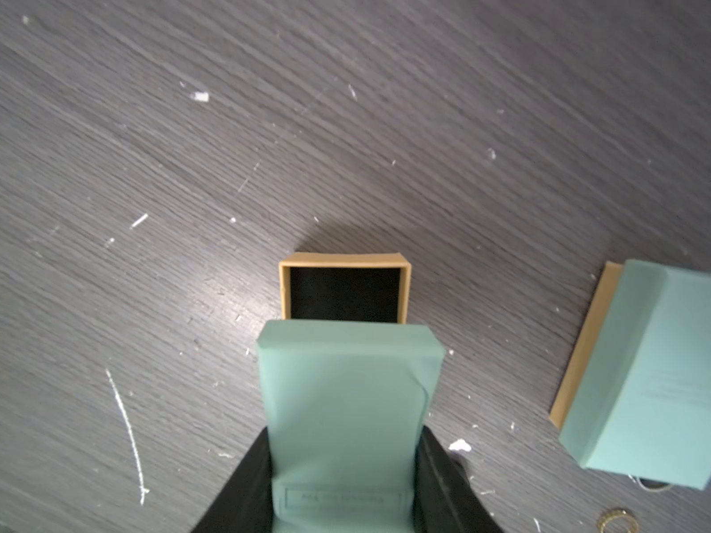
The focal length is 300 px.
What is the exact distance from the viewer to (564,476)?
0.153 meters

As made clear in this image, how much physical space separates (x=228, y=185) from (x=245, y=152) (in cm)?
1.5

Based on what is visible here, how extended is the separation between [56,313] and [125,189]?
0.071m

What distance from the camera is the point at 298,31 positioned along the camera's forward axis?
116 millimetres

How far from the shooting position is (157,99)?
0.403ft

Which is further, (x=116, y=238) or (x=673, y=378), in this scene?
(x=116, y=238)

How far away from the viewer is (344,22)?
0.378ft

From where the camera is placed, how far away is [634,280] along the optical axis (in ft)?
0.370

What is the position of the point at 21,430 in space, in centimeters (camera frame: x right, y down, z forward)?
(-18.3, 8.4, 15.9)

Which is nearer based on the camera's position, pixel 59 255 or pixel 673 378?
pixel 673 378

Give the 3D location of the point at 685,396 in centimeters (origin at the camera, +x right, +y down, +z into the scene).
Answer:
(12.2, 4.5, 11.1)

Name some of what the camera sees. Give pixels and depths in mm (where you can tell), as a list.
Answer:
- mint lid [343,391]: 72 mm
- box [345,260]: 126 mm
- paler ring [652,485]

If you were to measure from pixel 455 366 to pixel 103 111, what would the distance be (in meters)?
0.188

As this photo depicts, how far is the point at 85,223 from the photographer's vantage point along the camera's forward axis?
0.134m

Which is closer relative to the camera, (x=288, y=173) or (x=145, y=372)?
(x=288, y=173)

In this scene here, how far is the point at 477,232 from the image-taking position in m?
0.130

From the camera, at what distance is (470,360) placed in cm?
14.2

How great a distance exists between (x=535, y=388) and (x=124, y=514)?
23.5 cm
